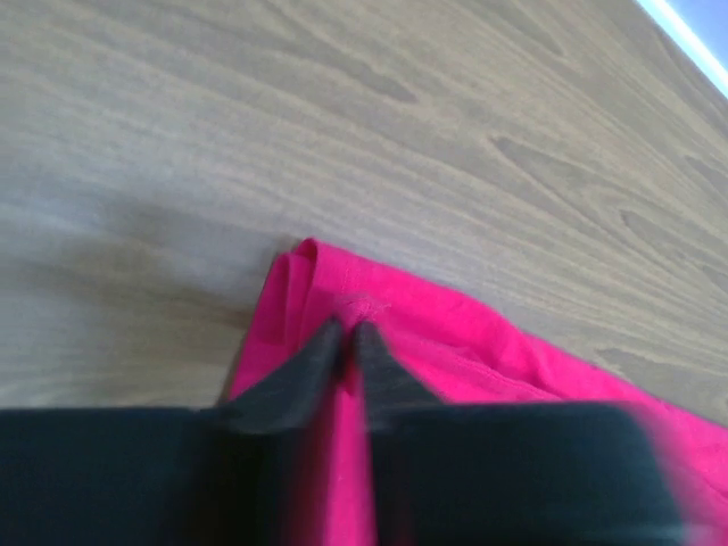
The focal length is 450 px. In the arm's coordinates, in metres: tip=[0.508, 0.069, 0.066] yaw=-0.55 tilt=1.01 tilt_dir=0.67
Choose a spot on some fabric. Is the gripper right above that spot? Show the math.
Fabric: at (347, 290)
Going straight down, the gripper lands at: (310, 321)
Error right in the picture ≈ 0.017 m
Error up in the picture ≈ 0.012 m
Picture right, in the arm's axes = (cos(yaw), sin(yaw)) = (cos(-0.55), sin(-0.55)) = (0.853, -0.523)
Picture up, in the arm's axes = (-sin(yaw), cos(yaw)) = (0.523, 0.853)
Move = error right × picture right + error up × picture up = 0.017 × (0.853, -0.523) + 0.012 × (0.523, 0.853) = (0.021, 0.001) m
New position = tip + move = (0.508, 0.069) + (0.021, 0.001) = (0.529, 0.070) m
Length of the move = √(0.021² + 0.001²) = 0.021 m
Lined up (within 0.02 m)? 0.021 ≥ 0.02, so no
